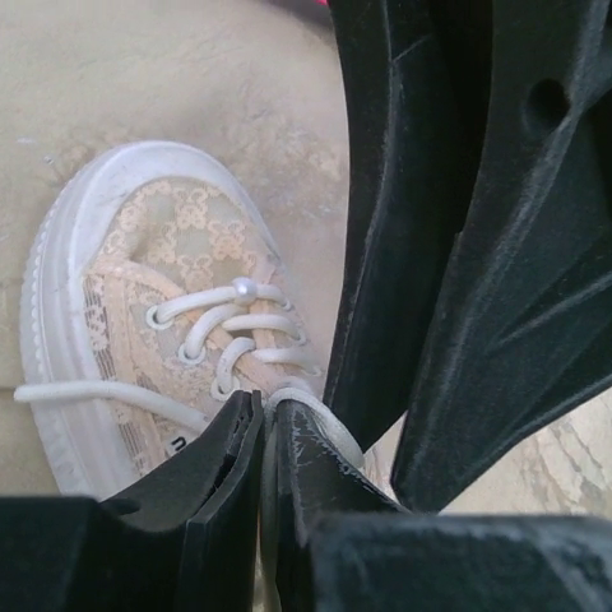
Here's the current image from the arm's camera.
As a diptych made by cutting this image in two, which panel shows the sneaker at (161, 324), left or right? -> left
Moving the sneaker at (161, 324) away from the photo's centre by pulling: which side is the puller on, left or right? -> left
